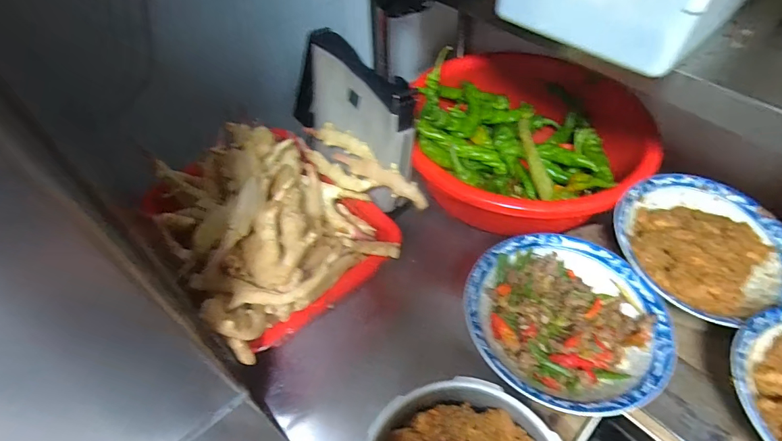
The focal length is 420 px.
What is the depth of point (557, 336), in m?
0.45
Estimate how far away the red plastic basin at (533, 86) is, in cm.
71.1
